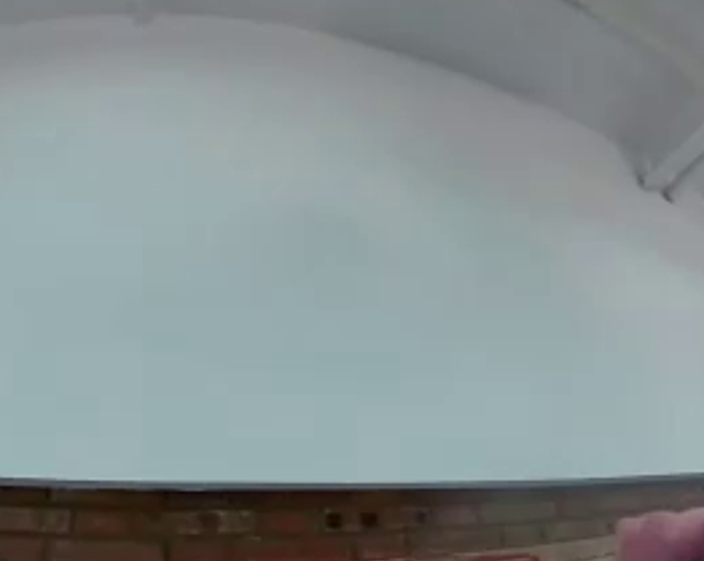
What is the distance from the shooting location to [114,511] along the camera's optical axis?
0.63 m

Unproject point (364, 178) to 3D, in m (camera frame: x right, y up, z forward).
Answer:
(0.029, 0.267, 1.116)

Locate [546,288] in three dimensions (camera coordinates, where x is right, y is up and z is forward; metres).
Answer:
(0.522, 0.002, 1.054)

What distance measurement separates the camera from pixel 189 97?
119.5cm

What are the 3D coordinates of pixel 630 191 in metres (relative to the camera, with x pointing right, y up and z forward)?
(1.157, 0.459, 1.599)

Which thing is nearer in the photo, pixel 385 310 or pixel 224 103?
pixel 385 310

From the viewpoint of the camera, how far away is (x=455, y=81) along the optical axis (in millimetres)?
1657

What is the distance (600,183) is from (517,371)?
1.10 metres

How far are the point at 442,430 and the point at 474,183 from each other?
2.613ft

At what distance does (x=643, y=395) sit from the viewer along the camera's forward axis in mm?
929

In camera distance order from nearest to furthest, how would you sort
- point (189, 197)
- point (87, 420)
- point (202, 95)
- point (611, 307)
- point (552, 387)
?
point (87, 420), point (552, 387), point (189, 197), point (611, 307), point (202, 95)

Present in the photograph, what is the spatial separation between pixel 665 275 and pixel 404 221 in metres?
1.06

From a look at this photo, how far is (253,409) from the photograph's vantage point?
677mm

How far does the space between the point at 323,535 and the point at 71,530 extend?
1.638 ft

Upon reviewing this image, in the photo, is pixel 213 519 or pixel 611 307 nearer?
pixel 213 519

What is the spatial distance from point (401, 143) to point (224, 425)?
96.0 centimetres

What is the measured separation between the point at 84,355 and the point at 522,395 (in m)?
0.88

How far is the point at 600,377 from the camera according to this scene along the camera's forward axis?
36.27 inches

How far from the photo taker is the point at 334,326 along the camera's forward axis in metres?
0.82

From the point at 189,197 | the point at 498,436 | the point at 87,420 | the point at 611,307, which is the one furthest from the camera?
the point at 611,307

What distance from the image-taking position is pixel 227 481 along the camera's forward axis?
23.48 inches

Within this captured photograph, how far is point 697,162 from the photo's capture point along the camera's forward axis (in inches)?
62.97

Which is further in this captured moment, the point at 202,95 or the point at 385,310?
the point at 202,95
